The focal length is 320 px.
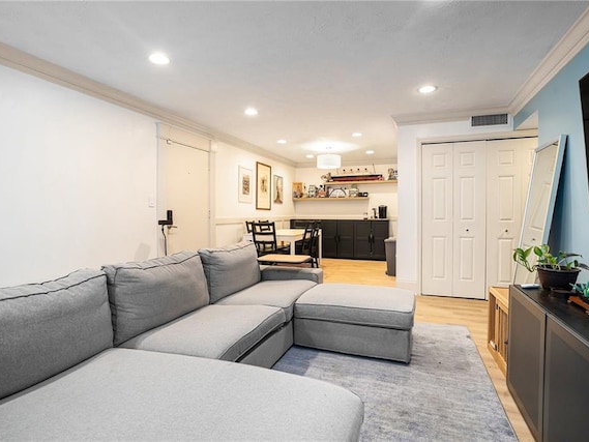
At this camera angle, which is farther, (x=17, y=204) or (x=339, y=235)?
(x=339, y=235)

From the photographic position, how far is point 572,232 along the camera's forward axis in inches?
95.4

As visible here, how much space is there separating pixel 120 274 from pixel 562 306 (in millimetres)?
2298

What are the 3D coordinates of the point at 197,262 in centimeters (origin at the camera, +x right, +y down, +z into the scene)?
(-74, 32, 245)

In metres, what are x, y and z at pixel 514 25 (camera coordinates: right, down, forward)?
(1.49, -1.32, 2.18)

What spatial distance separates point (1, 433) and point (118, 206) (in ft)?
8.92

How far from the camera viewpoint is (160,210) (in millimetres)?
3927

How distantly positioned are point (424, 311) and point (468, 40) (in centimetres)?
276

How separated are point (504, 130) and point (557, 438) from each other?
3701 millimetres

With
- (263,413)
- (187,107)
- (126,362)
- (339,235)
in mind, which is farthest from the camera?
(339,235)

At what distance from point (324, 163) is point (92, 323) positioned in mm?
5012

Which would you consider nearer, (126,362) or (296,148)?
(126,362)

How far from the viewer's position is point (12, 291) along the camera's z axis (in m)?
1.34

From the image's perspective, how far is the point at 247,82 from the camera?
310 cm

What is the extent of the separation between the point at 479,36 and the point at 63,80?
3413mm

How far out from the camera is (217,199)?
5.15 meters

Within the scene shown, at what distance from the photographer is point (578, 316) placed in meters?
1.43

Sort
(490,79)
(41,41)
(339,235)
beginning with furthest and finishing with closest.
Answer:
1. (339,235)
2. (490,79)
3. (41,41)

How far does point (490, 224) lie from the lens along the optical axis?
418cm

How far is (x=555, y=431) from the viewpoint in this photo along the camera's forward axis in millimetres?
1357

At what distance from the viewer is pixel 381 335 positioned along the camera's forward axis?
2.41 meters

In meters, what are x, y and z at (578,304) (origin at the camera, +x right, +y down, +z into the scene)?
(1.38, 0.41, 1.58)

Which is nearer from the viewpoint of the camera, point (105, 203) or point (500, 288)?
point (500, 288)
